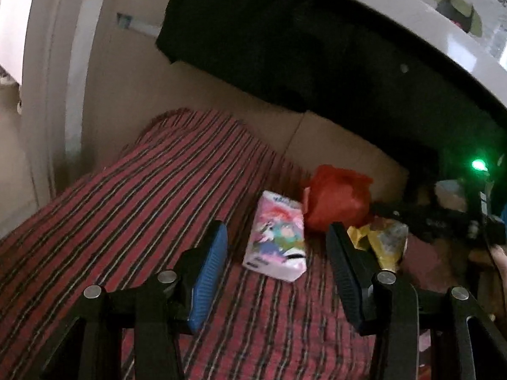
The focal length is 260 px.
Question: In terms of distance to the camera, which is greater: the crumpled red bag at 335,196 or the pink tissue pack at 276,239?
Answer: crumpled red bag

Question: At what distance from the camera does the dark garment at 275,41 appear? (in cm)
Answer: 34.6

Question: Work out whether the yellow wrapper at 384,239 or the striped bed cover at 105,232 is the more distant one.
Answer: yellow wrapper

